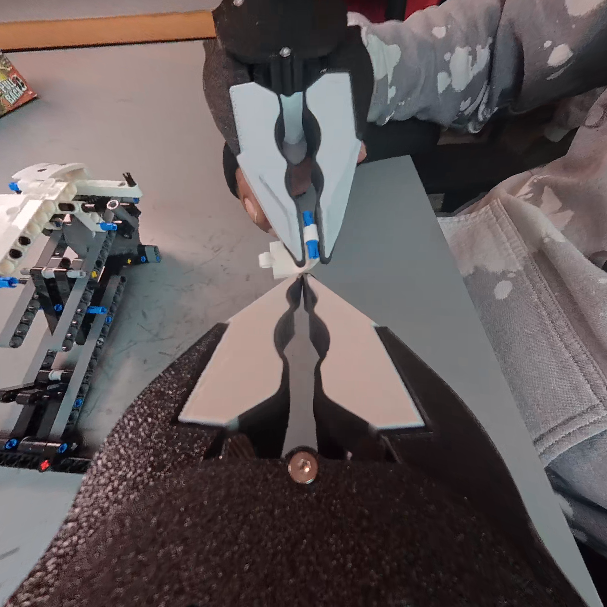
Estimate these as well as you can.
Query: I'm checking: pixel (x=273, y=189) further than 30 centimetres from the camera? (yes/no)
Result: No.
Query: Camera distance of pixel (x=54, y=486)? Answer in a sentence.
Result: In camera coordinates, pixel (x=54, y=486) has a depth of 15.0 centimetres.
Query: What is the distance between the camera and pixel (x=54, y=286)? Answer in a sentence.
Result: The depth of pixel (x=54, y=286) is 16.9 centimetres.
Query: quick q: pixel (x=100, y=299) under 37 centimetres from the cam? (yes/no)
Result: Yes.
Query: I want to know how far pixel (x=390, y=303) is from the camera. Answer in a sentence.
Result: The scene depth at pixel (x=390, y=303) is 20.1 centimetres.
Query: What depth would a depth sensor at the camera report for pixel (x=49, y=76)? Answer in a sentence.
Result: Pixel (x=49, y=76) is at a depth of 40.4 centimetres.
